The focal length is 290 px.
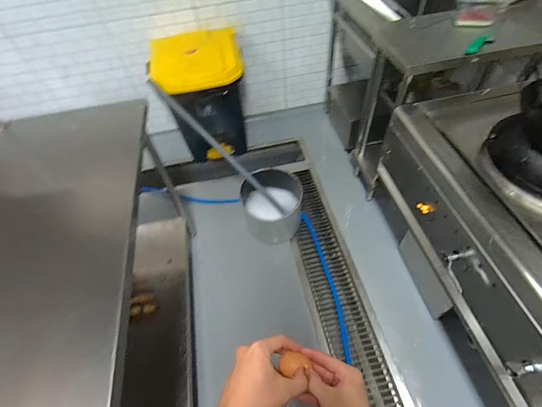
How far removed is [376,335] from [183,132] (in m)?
1.653

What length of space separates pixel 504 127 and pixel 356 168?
0.919m

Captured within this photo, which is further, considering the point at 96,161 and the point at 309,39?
the point at 309,39

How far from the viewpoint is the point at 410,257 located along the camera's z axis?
4.729 feet

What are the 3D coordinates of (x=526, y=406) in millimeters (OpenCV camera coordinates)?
(680, 538, 770)

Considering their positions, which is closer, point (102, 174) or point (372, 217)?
point (102, 174)

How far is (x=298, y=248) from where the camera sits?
162.5cm

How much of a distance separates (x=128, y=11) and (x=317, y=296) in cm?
198.4

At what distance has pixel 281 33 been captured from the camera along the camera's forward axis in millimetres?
1942

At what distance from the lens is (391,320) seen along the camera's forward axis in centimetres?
149.5

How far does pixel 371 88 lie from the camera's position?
56.47 inches

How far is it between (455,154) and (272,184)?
88.5cm

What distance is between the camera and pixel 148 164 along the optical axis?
1.306 metres

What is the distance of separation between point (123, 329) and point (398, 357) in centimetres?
130.7

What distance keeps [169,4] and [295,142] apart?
1.200 m

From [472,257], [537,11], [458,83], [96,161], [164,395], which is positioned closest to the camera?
[472,257]

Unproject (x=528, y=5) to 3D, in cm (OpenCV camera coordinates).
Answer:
(127.3, -97.9, 143.7)

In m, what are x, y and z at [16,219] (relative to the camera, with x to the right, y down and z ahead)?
(-0.955, 0.060, 1.092)

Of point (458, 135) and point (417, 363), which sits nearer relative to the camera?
point (458, 135)

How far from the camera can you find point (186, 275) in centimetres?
140.4

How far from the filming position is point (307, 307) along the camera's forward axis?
1403 millimetres

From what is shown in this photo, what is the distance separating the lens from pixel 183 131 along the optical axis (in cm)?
195.7

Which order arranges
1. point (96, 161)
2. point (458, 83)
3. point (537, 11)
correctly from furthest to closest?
point (458, 83) > point (537, 11) > point (96, 161)
